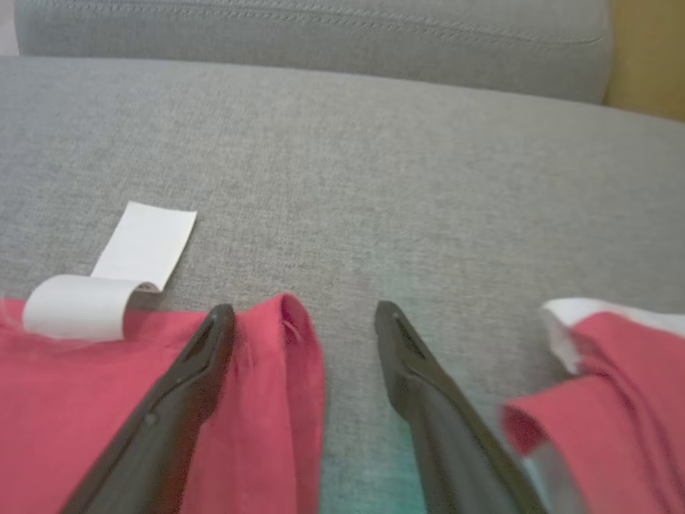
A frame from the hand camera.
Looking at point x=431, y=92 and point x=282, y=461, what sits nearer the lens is point x=282, y=461.
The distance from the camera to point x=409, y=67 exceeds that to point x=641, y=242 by 15cm.
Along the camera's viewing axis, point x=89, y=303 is 8cm out.
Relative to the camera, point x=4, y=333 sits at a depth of 8cm.
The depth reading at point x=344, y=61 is 29cm.
